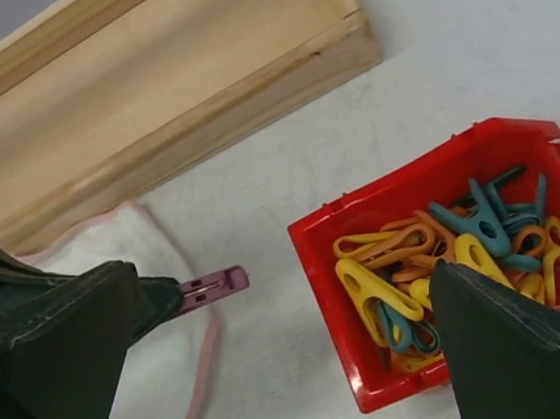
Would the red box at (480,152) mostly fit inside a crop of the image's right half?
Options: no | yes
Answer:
yes
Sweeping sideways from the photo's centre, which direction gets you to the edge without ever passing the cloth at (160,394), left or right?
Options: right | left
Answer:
right
